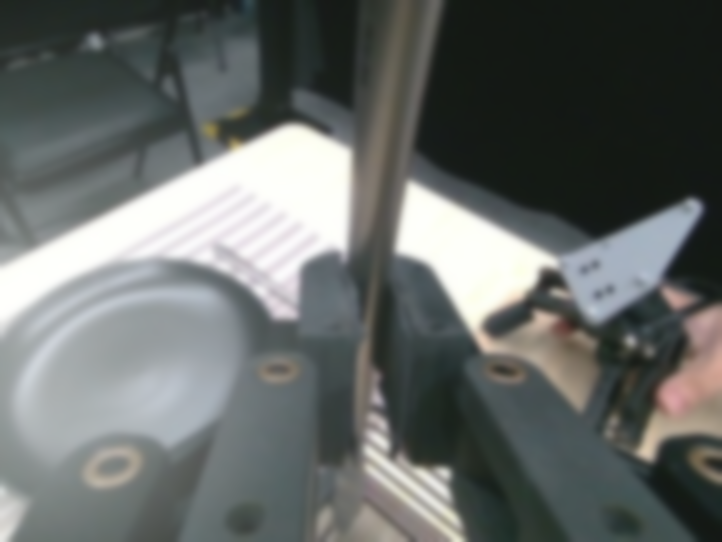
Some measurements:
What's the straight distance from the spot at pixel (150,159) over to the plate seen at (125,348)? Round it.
1.38 meters
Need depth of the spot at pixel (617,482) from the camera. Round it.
0.05 meters
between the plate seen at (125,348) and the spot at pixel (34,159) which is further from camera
the spot at pixel (34,159)
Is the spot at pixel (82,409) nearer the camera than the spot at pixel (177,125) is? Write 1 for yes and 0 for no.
1
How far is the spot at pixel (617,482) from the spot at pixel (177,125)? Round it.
1.15 meters
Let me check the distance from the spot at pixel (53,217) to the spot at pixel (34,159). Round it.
0.56 meters
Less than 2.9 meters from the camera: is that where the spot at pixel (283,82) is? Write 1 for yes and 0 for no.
1
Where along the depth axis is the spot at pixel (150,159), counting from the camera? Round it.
1.57 meters
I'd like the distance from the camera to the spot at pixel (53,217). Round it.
1.34 meters
